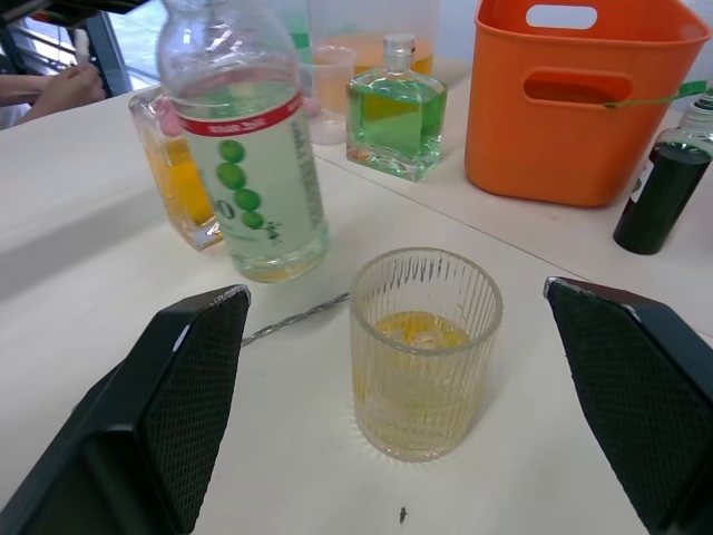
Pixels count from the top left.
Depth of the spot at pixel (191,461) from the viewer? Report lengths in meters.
0.068
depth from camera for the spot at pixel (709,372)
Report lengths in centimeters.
6.1
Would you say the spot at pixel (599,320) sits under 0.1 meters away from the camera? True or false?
True
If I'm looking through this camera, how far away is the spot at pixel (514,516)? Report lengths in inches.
8.3
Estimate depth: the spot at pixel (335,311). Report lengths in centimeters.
31.1
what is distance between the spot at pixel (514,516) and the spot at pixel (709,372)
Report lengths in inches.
7.3
